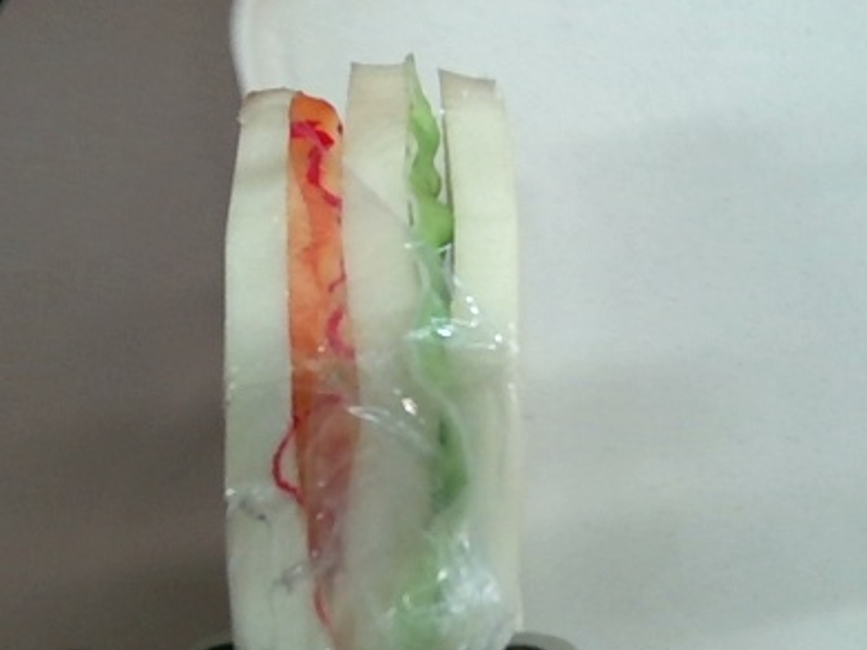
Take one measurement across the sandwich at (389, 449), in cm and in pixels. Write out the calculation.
Real size: about 4.4 cm
Opposite edges: (224, 449), (518, 449)
Size in the image = 518 - 224 = 294 px
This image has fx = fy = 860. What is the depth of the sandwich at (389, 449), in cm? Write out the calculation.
Depth = focal length * real size / size in the image = 860 * 4.4 / 294 = 12.9 cm
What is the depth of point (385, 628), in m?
0.114
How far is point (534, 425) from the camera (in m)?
0.262
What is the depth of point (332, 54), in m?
0.253
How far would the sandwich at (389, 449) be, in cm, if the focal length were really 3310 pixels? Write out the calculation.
Depth = focal length * real size / size in the image = 3310 * 4.4 / 294 = 49.5 cm
